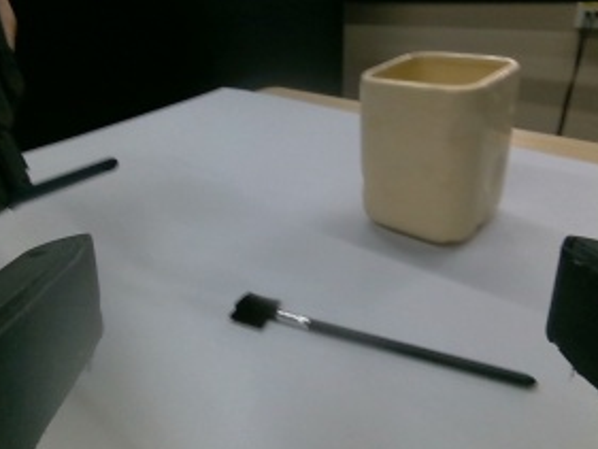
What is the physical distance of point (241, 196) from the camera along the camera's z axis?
0.409 m

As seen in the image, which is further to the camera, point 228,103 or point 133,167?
point 228,103

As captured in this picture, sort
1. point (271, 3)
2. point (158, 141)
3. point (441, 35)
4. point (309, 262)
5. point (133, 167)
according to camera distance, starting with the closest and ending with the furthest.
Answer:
point (309, 262), point (133, 167), point (158, 141), point (271, 3), point (441, 35)

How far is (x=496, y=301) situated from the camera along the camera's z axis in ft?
0.885

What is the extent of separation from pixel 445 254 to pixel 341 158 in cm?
18.1

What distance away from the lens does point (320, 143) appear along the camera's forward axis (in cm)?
50.1

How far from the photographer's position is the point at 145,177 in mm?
463

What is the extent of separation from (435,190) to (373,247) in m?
0.060

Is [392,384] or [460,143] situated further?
[460,143]

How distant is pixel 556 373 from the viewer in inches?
8.83

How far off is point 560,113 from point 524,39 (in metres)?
0.243

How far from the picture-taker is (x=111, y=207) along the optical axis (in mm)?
414

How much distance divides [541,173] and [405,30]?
133.9cm

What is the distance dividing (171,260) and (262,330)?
10.6 cm

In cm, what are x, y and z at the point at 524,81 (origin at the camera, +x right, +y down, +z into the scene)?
(67.8, -43.1, 140.9)

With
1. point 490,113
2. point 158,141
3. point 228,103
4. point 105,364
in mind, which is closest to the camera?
point 105,364

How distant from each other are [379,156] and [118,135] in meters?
0.403

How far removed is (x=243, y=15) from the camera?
1.073 m

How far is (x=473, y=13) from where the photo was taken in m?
1.413

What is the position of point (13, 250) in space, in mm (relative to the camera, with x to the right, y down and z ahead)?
(-229, 21, 361)

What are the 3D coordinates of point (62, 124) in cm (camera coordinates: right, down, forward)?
(-43.3, -18.3, 82.3)

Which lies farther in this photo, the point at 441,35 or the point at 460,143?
the point at 441,35

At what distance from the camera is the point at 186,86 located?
100.3 cm
